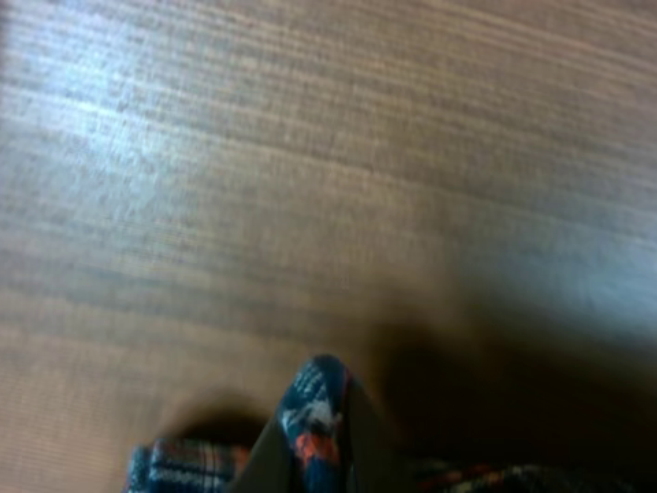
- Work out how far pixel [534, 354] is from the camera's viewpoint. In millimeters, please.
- roughly 173 mm
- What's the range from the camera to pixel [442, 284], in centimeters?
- roughly 16.5 cm
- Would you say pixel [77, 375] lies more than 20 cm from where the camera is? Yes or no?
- no
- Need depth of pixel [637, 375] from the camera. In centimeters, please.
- roughly 17.8 cm
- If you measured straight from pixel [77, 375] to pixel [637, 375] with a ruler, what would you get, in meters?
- roughly 0.219 m
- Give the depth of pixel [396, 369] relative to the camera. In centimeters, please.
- roughly 17.1 cm
